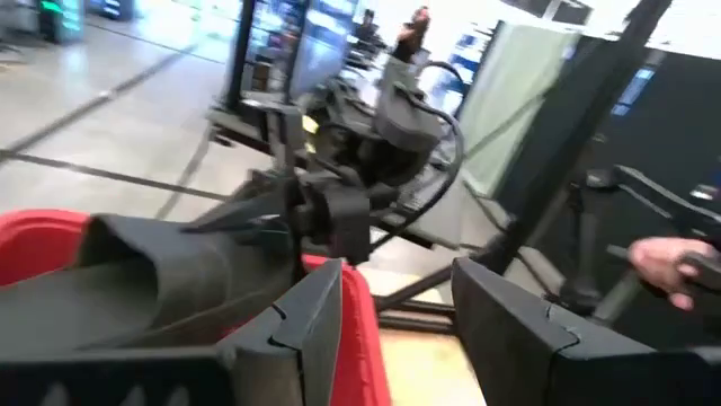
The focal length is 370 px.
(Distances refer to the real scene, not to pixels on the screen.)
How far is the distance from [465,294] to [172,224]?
256mm

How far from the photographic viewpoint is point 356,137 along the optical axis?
33.6 cm

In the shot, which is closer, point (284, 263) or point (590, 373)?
point (590, 373)

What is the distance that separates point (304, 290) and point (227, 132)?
3.921ft

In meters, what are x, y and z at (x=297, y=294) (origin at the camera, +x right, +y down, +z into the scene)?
(-0.014, 0.019, 0.078)

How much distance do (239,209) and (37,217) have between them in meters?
0.351

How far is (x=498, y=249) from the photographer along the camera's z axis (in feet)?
2.362

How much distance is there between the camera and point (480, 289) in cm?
8.6

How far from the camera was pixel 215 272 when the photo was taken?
26.1 cm

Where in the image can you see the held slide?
(159, 283)

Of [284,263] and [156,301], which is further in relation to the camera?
[284,263]

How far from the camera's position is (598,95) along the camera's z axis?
54.6 cm

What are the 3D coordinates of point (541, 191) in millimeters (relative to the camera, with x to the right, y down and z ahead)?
(312, -28, 636)

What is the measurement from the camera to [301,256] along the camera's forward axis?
1.075ft

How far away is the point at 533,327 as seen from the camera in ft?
0.215

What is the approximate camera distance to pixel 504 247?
71.4 cm

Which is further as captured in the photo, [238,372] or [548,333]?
[548,333]

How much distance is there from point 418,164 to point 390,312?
0.568m
